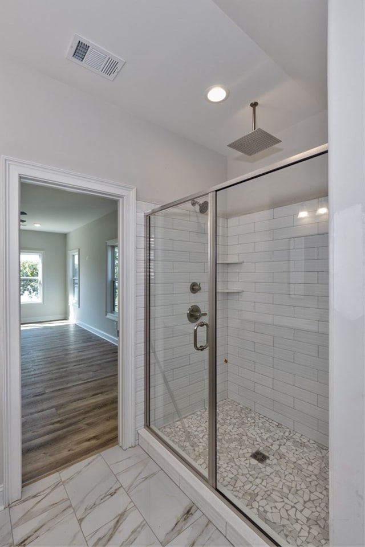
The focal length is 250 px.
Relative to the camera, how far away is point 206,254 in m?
1.90

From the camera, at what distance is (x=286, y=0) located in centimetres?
116

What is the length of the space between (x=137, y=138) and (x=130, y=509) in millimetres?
2650

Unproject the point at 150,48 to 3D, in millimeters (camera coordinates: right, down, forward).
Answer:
(-189, -1344, 1513)

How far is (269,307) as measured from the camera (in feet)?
7.78

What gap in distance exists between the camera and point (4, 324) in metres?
1.55

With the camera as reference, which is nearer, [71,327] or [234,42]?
[234,42]

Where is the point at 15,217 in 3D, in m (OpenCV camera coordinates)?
(-1.04, -0.35, 1.59)

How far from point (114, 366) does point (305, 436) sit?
281 cm

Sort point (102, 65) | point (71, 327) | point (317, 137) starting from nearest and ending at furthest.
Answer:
point (102, 65) → point (317, 137) → point (71, 327)

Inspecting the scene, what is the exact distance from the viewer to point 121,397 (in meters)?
2.10

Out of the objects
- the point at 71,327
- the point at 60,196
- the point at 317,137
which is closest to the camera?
the point at 317,137

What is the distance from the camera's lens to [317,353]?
2059 mm

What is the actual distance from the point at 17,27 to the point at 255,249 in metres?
2.22

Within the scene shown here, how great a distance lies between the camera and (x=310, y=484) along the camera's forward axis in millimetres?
1705

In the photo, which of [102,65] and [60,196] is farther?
[60,196]

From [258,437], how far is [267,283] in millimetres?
1336

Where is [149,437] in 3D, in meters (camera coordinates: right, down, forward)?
(-0.27, 1.34, 2.08)

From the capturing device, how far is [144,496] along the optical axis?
64.5 inches

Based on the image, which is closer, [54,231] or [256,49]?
[256,49]

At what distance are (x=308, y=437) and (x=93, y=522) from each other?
171 centimetres

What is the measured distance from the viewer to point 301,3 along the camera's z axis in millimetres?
1169

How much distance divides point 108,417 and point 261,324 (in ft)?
5.93
